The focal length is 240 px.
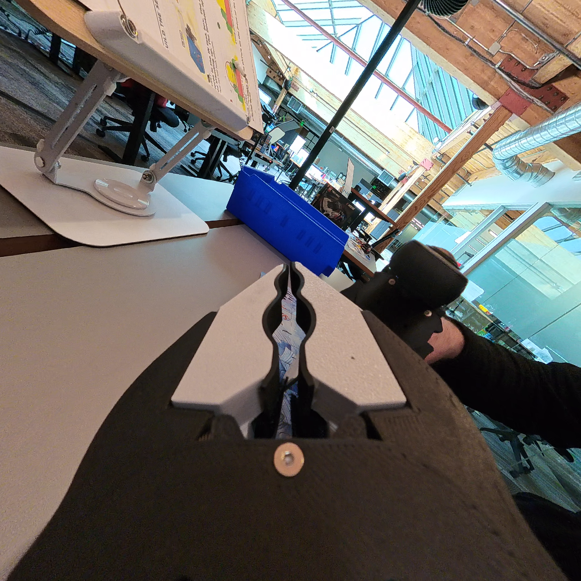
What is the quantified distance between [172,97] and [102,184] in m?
0.150

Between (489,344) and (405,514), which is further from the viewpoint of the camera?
(489,344)

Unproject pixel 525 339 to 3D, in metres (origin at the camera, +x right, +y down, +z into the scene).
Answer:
(3.088, 0.651, 3.207)

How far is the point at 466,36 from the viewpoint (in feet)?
9.771

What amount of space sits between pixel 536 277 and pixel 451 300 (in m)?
4.208

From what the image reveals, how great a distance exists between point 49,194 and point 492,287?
183.68 inches

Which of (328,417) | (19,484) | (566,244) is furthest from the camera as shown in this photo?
(566,244)

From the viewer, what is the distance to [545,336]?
2.982 metres

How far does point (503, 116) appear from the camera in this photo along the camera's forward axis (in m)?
3.083

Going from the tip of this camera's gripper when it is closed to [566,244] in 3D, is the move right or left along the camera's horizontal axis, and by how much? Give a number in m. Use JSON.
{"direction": "right", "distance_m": 3.258}

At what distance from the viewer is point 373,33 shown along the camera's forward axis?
15.482 feet

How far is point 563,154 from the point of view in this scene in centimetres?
304.7

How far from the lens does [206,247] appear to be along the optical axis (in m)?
0.375

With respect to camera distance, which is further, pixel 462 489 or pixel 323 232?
pixel 323 232

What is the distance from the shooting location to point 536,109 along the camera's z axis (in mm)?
2985

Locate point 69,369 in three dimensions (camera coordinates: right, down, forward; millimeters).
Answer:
(-142, 51, 157)

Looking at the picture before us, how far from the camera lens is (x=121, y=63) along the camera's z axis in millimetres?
190

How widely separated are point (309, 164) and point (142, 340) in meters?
1.527

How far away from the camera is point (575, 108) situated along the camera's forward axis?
2.202 meters

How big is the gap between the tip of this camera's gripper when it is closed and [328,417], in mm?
95

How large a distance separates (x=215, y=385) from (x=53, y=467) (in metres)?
0.129

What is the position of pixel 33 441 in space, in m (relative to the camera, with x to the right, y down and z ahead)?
(-0.132, 0.077, 0.125)

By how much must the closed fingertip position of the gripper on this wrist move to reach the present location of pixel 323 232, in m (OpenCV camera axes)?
(0.070, -0.106, 0.357)

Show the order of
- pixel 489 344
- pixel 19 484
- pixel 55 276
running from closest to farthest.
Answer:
pixel 19 484, pixel 55 276, pixel 489 344

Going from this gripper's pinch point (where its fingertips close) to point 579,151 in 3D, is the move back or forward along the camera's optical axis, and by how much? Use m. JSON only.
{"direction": "forward", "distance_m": 2.843}

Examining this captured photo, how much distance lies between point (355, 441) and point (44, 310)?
0.226 m

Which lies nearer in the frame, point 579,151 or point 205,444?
point 205,444
